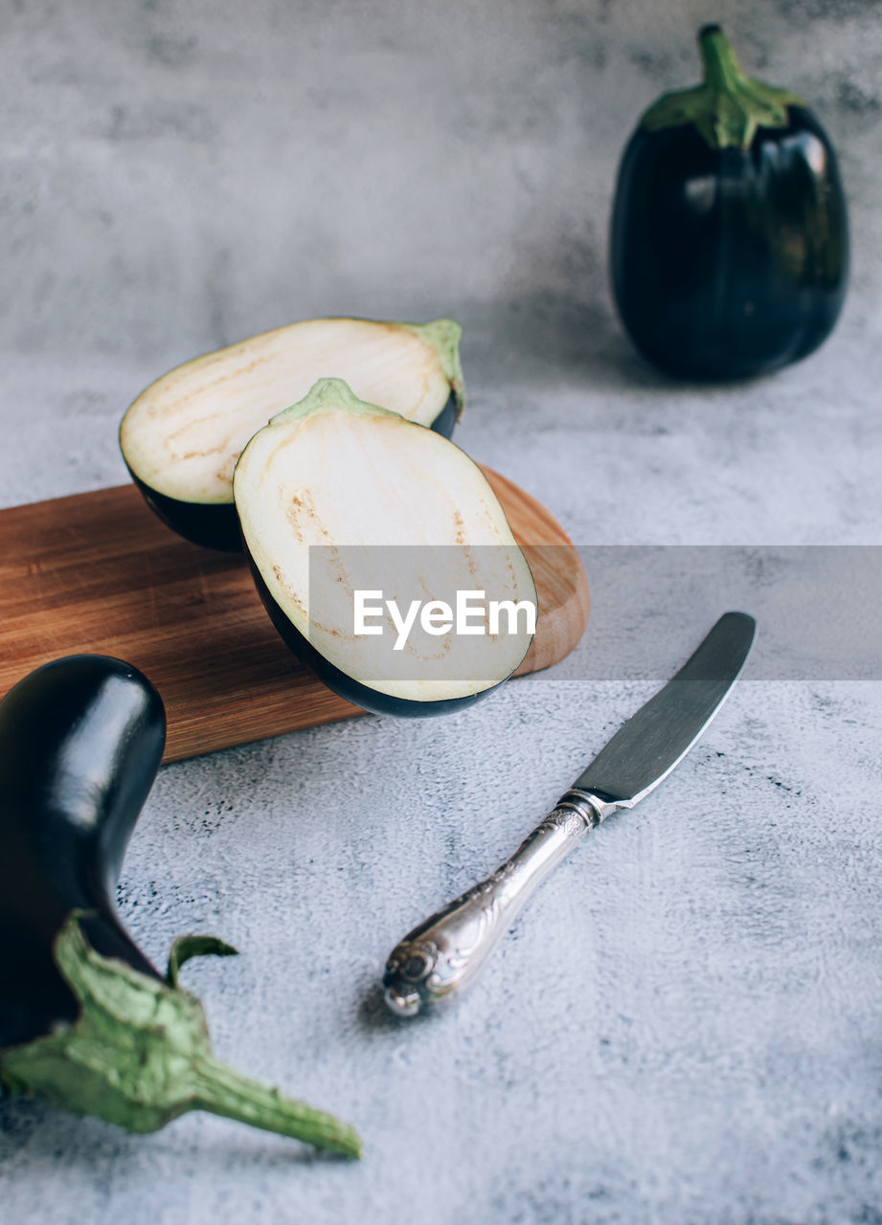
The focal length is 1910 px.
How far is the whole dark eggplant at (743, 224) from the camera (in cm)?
81.0
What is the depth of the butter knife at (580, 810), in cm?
61.1
